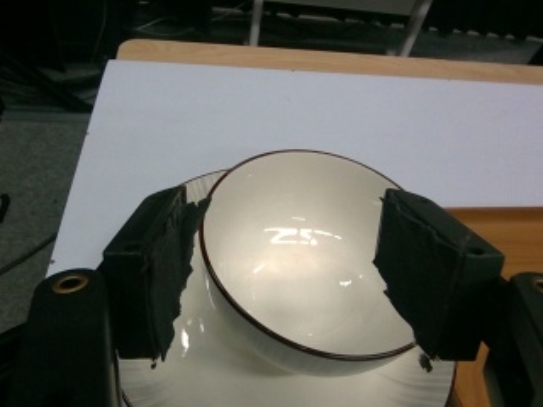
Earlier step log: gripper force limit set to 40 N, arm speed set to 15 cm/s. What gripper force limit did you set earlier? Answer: 40 N
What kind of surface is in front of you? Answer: It is a wooden table partly covered with a white sheet or board.
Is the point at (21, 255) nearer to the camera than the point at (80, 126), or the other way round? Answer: Pretty sure it's the point at (21, 255).
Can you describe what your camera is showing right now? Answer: A cream bowl with a dark rim sits between two black gripper fingers, above a matching plate on a table partly covered by a white sheet.
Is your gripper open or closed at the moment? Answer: Open, with fingers wide apart
